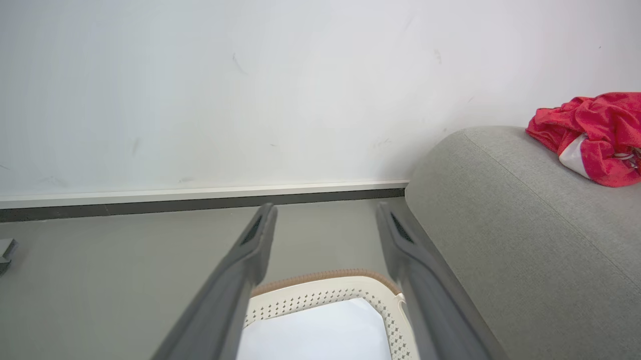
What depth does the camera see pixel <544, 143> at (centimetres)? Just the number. 46.2
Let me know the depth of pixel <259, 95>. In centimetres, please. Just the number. 49.1
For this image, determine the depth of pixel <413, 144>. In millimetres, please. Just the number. 703
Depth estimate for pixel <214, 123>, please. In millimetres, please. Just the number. 504
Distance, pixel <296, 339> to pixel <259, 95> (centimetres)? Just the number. 45.9
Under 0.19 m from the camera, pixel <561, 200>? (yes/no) no
